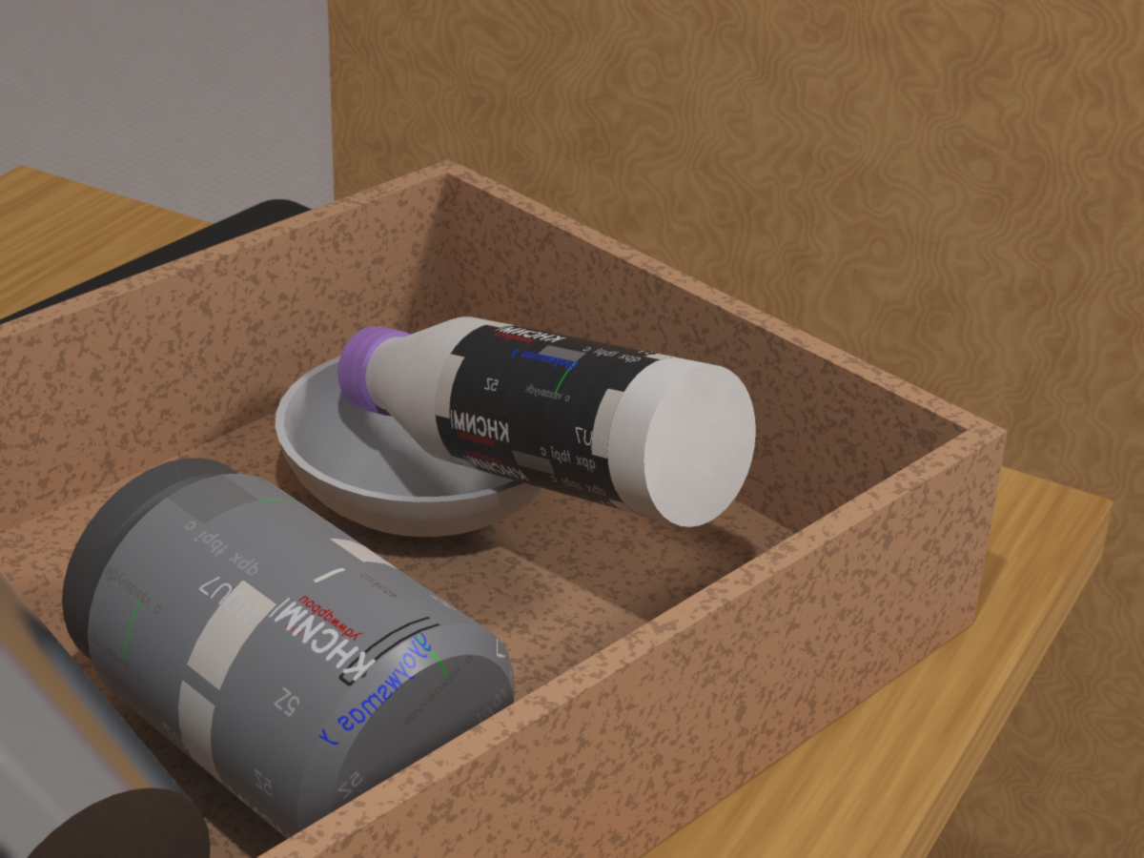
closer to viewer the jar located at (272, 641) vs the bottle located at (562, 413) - The jar.
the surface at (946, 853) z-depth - 120.8cm.
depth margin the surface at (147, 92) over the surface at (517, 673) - 216.2cm.
